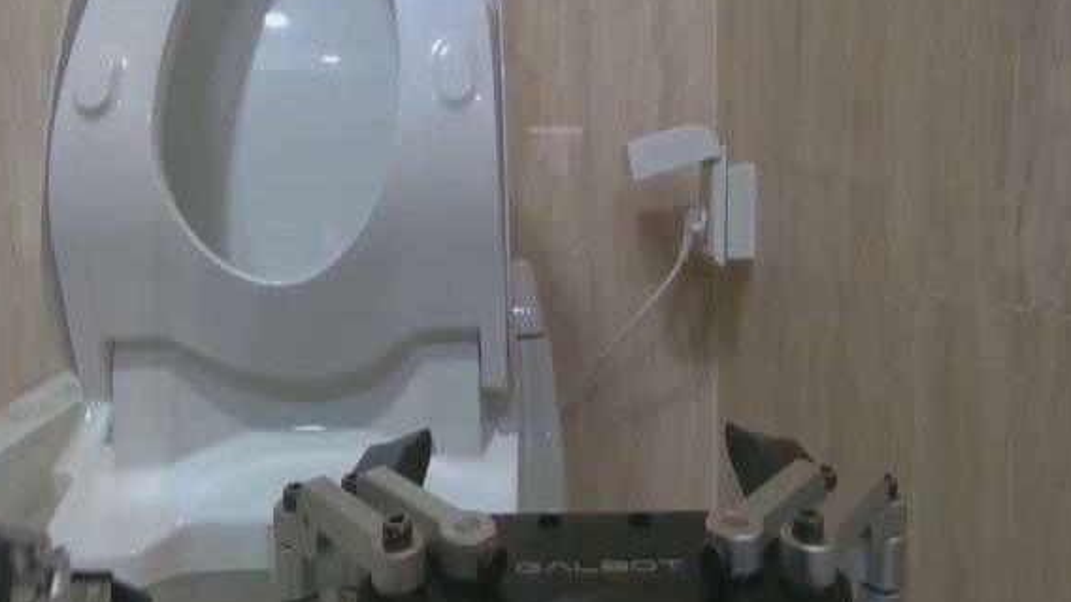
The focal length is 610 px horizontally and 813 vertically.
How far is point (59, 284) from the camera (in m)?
0.491
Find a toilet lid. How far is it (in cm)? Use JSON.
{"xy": [278, 195], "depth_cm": 55.6}
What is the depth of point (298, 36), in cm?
57.6
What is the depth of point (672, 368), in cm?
81.6
